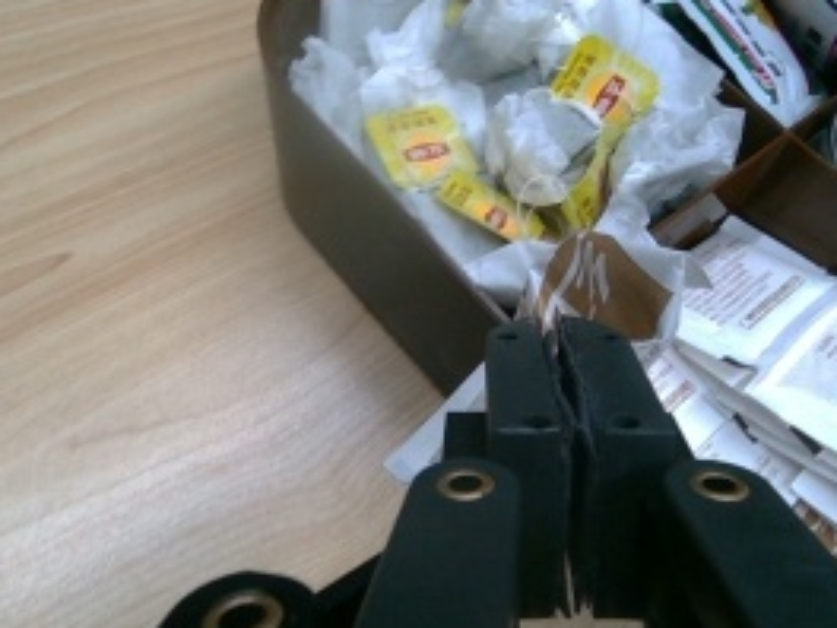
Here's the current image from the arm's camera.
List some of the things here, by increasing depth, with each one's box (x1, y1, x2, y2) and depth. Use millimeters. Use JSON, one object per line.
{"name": "white wrapped tea bag", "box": [485, 89, 599, 206], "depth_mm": 189}
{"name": "yellow tea bag tag", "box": [558, 127, 621, 232], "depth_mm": 198}
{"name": "yellow tea bag tag", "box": [434, 171, 545, 241], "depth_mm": 200}
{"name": "white wrapped tea bag", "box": [609, 98, 745, 219], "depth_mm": 202}
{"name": "white wrapped tea bag", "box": [289, 38, 365, 155], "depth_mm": 203}
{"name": "yellow tea bag tag", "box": [365, 105, 479, 190], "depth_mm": 209}
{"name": "yellow tea bag tag", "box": [552, 35, 659, 130], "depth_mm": 224}

